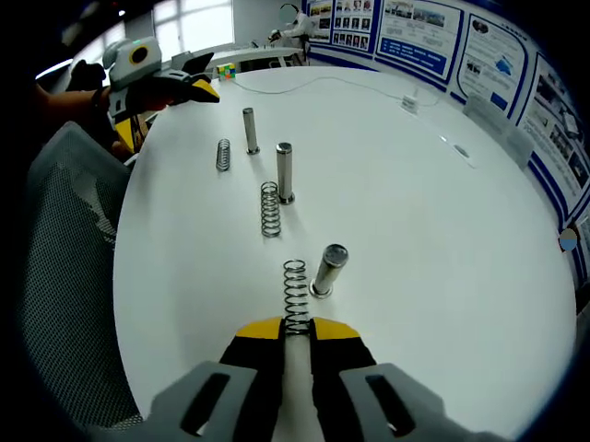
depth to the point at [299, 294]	13.1 cm
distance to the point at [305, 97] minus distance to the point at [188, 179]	14.8 cm
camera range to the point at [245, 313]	12.3 cm
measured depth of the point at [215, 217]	16.7 cm
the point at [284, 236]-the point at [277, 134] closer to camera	the point at [284, 236]
